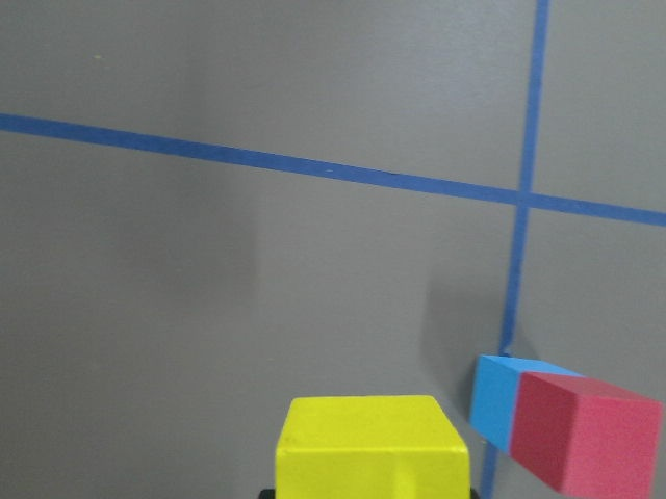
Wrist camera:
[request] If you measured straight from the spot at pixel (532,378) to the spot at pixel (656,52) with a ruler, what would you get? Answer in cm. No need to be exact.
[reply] ~26 centimeters
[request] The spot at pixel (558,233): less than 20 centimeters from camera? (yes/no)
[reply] no
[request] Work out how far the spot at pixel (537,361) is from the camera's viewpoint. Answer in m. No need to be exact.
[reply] About 0.33 meters.
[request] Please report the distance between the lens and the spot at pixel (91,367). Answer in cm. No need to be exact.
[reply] Somewhere near 29 centimeters.
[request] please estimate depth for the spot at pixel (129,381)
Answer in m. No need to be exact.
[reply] 0.29 meters.
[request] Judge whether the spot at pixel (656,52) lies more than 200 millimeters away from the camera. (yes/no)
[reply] yes
